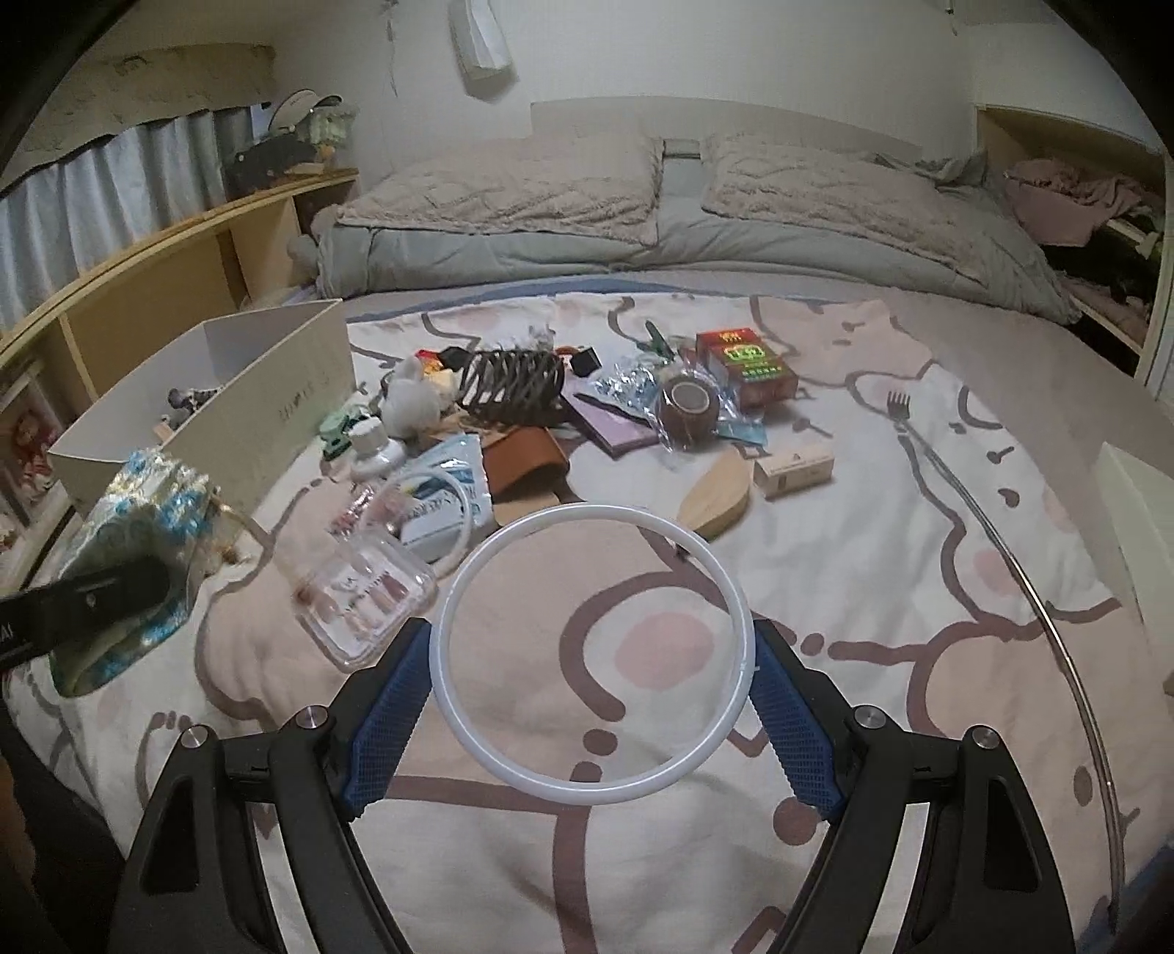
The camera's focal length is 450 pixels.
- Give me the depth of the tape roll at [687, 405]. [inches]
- around 12.3 inches
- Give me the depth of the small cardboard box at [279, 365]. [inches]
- around 12.6 inches
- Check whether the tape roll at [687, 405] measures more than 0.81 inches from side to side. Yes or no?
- yes
